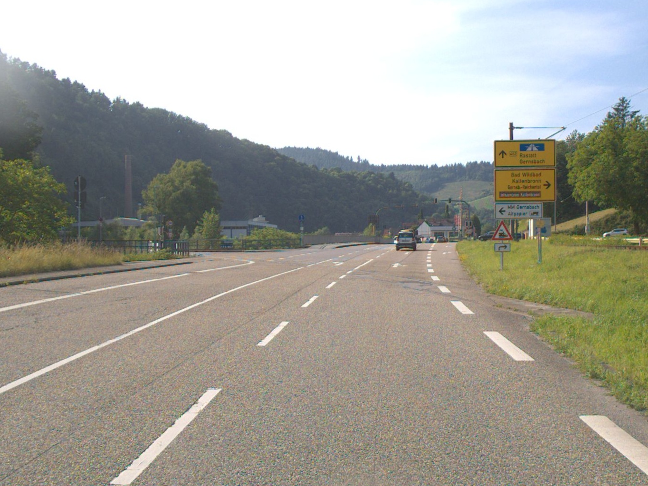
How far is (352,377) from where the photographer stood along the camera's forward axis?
7.95 metres

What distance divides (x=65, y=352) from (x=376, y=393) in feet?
13.7

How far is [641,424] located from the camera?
612 cm

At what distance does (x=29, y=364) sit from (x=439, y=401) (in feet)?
14.7

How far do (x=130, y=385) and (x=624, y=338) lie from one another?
5.89 metres

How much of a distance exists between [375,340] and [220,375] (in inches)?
121

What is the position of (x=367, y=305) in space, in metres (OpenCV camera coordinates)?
(0.90, 1.23, 15.76)

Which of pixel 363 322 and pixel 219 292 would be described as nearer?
pixel 363 322

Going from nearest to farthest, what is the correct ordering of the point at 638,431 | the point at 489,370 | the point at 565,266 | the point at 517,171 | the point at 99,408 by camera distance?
the point at 638,431 < the point at 99,408 < the point at 489,370 < the point at 565,266 < the point at 517,171

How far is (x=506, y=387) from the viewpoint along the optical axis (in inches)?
291

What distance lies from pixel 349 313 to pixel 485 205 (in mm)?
15983

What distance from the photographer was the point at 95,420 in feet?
19.9

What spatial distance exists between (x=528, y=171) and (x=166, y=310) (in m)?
18.2

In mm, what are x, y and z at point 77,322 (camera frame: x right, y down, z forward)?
(-3808, 1179, 12204)

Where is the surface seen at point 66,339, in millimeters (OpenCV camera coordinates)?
(-3401, 1220, 10434)

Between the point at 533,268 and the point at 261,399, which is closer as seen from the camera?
the point at 261,399

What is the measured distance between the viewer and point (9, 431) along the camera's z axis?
5.67 meters

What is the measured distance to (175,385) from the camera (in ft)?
24.4

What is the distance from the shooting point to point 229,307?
14.7 metres

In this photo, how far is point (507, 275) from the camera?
2215 cm

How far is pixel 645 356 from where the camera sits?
26.1 ft

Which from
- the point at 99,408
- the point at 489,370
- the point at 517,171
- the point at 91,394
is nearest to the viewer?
the point at 99,408

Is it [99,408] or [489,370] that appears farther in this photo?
[489,370]
